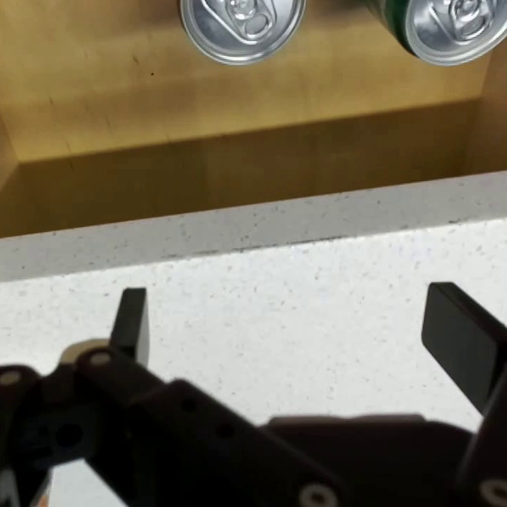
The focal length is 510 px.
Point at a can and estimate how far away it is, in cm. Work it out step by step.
Position in the image: (239, 30)
Opposite edges: (186, 32), (293, 32)
Size in the image = 293 - 186 = 107 px
True size ≈ 4.8 cm
Depth = focal length * true size / size in the image = 510 * 4.8 / 107 = 22.9 cm
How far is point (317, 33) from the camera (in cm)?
33.4
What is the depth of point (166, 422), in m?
0.09
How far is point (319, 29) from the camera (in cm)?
33.2
